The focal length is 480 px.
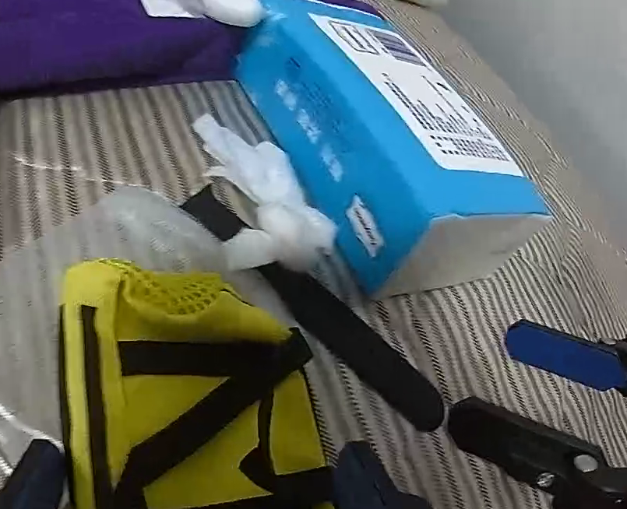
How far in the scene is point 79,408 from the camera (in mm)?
106

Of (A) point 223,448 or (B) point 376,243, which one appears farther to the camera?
(B) point 376,243

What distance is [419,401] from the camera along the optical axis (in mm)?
180

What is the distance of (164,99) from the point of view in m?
0.231

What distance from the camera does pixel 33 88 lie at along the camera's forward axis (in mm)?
193

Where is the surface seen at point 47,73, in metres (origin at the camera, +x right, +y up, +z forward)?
(-0.119, 0.091, 0.190)

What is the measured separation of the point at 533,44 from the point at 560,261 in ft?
1.430

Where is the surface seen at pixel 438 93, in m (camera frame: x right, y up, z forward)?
(0.062, 0.077, 0.216)

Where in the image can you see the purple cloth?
(84, 18)

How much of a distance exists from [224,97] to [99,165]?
3.54 inches

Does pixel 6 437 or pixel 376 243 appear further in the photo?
pixel 376 243

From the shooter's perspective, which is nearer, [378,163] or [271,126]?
[378,163]

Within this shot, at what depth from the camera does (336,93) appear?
0.187 m

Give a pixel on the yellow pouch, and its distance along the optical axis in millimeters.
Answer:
(201, 446), 113 millimeters

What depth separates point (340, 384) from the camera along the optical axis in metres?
0.170

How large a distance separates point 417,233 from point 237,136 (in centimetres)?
9.9

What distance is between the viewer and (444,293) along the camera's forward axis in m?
0.223

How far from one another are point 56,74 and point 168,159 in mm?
72

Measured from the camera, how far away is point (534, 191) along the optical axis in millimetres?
203
